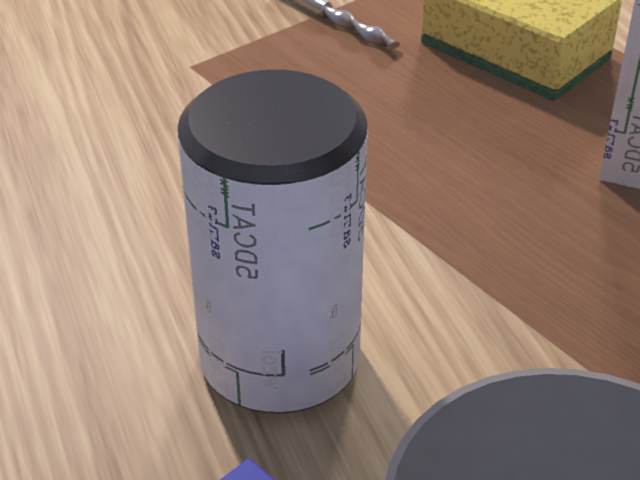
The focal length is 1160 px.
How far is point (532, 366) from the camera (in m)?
0.477
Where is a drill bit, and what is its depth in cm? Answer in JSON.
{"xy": [347, 22], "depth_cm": 67.5}
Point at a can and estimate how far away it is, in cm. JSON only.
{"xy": [275, 236], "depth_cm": 39.3}
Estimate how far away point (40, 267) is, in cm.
52.3
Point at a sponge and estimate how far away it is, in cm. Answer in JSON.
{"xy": [525, 38], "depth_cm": 61.4}
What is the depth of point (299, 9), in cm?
69.8
